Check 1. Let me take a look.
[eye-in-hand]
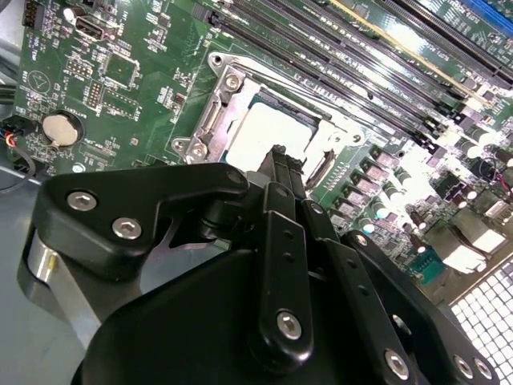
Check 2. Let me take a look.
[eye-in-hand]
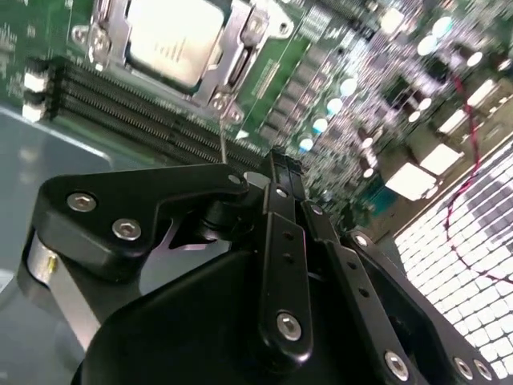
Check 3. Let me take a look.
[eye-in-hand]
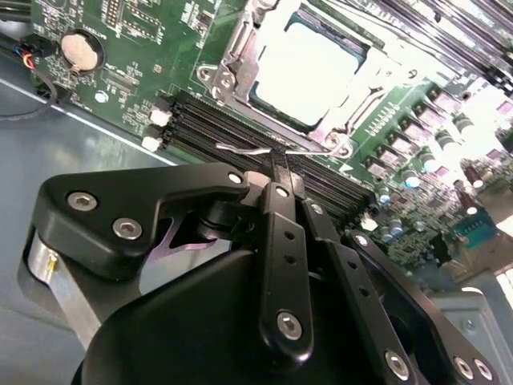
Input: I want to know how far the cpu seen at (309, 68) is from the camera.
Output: Maybe 6.3 inches.
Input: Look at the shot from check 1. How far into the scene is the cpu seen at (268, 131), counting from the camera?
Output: The cpu seen at (268, 131) sits about 7.2 inches away.
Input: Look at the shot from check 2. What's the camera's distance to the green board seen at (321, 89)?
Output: Estimated at 7.0 inches.
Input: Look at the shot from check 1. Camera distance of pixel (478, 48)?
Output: Depth: 6.4 inches.
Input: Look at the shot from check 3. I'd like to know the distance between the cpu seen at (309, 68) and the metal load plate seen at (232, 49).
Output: Straight line: 1.6 inches.
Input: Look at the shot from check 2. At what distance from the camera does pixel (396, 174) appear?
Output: Around 6.9 inches.
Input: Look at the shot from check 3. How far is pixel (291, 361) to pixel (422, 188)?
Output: About 7.2 inches, straight-line.
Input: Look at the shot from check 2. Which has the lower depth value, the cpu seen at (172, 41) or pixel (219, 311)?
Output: That would be pixel (219, 311).
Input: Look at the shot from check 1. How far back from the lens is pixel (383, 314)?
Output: It's about 3.1 inches away.
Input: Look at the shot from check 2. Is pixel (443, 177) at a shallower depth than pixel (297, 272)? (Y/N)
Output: N
